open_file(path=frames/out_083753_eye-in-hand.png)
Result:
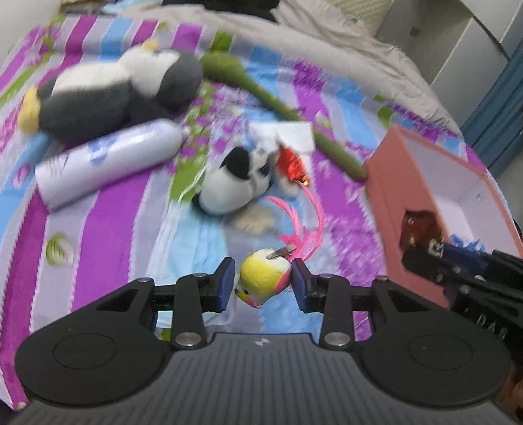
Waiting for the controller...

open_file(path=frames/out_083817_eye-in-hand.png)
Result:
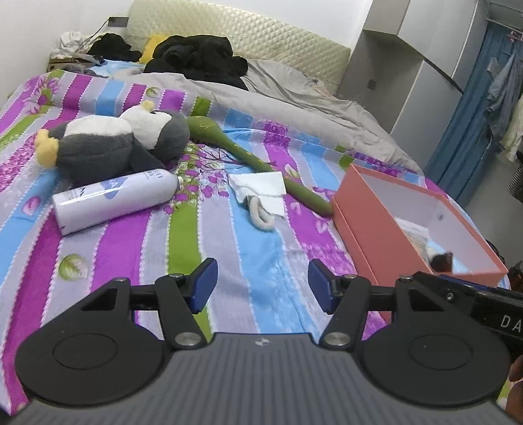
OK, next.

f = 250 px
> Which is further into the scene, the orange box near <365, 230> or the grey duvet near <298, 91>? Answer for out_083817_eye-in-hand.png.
the grey duvet
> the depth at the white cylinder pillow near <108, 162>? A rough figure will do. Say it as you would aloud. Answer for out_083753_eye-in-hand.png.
twenty-six centimetres
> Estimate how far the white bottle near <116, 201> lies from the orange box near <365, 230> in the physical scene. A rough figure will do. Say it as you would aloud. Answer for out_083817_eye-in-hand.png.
forty centimetres
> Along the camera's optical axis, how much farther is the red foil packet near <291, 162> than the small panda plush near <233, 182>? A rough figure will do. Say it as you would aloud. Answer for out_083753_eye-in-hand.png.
ten centimetres
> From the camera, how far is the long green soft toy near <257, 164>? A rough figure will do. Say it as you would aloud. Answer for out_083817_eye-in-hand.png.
fifty-seven centimetres
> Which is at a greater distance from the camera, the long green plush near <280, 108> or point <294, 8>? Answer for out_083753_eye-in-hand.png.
point <294, 8>
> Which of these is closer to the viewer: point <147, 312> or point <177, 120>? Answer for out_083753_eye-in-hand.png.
point <147, 312>
